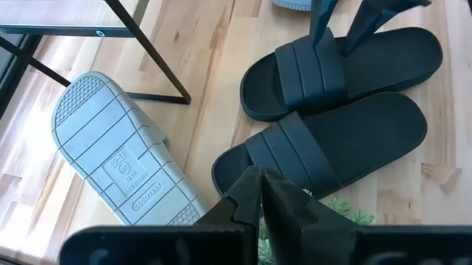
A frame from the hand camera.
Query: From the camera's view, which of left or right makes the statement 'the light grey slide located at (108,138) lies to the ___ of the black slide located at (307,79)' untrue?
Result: Right.
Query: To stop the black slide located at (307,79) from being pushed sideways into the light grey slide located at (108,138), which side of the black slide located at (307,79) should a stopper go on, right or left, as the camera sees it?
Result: Left.
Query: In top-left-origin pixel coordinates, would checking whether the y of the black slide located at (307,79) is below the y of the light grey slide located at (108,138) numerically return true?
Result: Yes.
